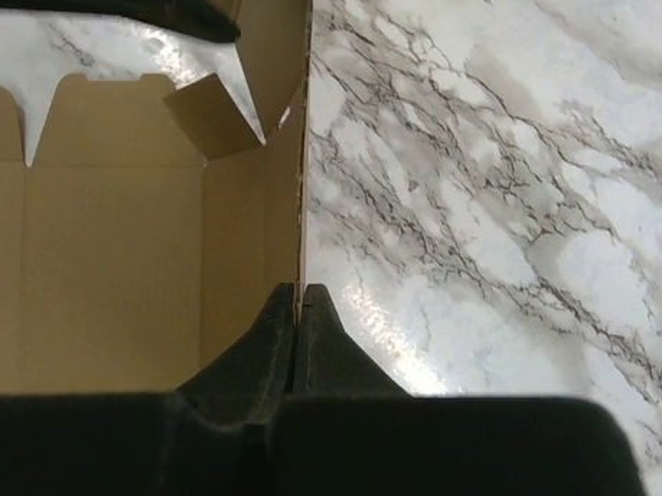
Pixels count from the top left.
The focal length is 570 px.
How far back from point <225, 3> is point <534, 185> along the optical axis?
around 10.5 centimeters
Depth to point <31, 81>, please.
around 28.5 centimeters
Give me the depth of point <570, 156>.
around 32.0 centimeters
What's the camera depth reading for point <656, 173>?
around 32.7 centimeters
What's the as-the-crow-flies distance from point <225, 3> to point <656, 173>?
around 26.2 centimeters
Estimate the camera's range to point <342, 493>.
around 3.1 centimeters
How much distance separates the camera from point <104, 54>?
around 29.0 centimeters
